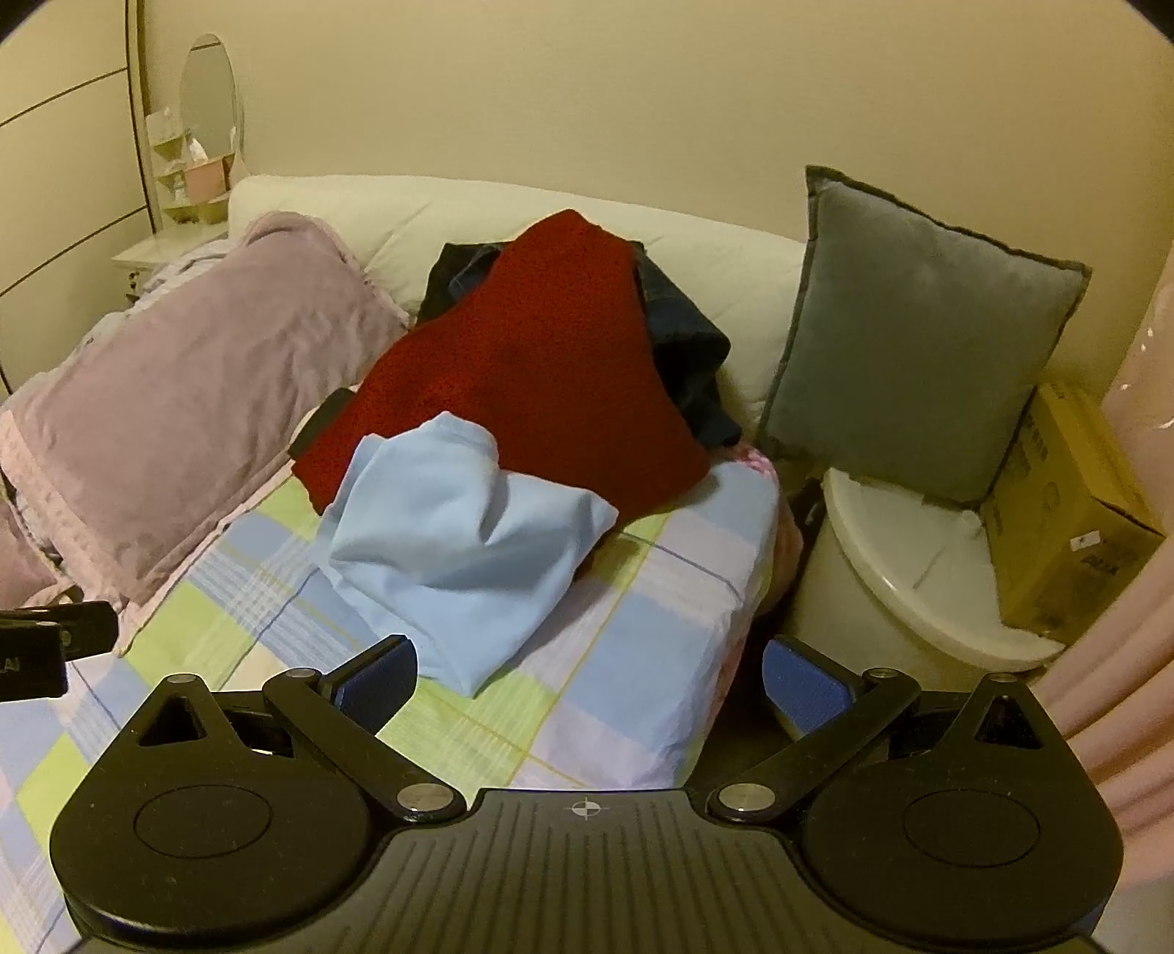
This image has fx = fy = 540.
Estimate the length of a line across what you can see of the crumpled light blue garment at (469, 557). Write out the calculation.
True size ≈ 24.5 cm
Endpoints: (347, 471), (549, 613)
Size in the image = √((549 − 347)² + (613 − 471)²) = 247 px
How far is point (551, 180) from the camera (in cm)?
83.0
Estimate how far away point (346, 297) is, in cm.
85.8
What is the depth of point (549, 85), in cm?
71.5
